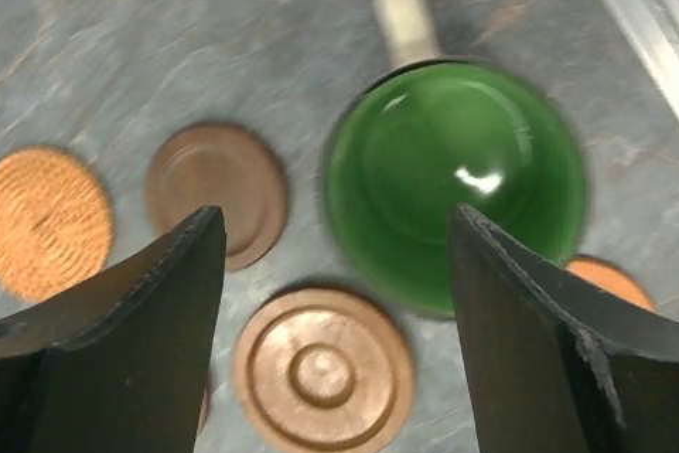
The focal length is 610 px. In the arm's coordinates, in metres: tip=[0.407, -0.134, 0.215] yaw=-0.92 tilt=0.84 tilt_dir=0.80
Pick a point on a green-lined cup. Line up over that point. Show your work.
Green-lined cup: at (450, 138)
Spot straight below the gripper: (377, 176)
Gap right in the picture ≈ 0.028 m
Gap up in the picture ≈ 0.015 m
Picture right, in the arm's axes = (cos(yaw), sin(yaw)) = (cos(-0.92), sin(-0.92)) = (0.606, -0.796)
Picture up, in the arm's axes = (-sin(yaw), cos(yaw)) = (0.796, 0.606)
Move = gap right * picture right + gap up * picture up = 0.028 * (0.606, -0.796) + 0.015 * (0.796, 0.606) = (0.029, -0.013) m
New position = tip + move = (0.407, -0.134) + (0.029, -0.013) = (0.436, -0.147) m
Distance to move = sqrt(0.029^2 + (-0.013)^2) = 0.032 m
Lined up before the move (within 0.02 m)? 0.032 >= 0.02, so no
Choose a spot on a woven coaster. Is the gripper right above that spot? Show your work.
Woven coaster: at (41, 232)
Spot straight below the gripper: (377, 176)
Gap right in the picture ≈ -0.227 m
Gap up in the picture ≈ -0.050 m
Picture right, in the arm's axes = (cos(yaw), sin(yaw)) = (cos(-0.92), sin(-0.92)) = (0.606, -0.796)
Picture up, in the arm's axes = (-sin(yaw), cos(yaw)) = (0.796, 0.606)
Move = gap right * picture right + gap up * picture up = -0.227 * (0.606, -0.796) + (-0.050) * (0.796, 0.606) = (-0.177, 0.150) m
New position = tip + move = (0.407, -0.134) + (-0.177, 0.150) = (0.230, 0.016) m
Distance to move = sqrt((-0.177)^2 + 0.150^2) = 0.232 m
Lined up (within 0.02 m)? 0.232 >= 0.02, so no
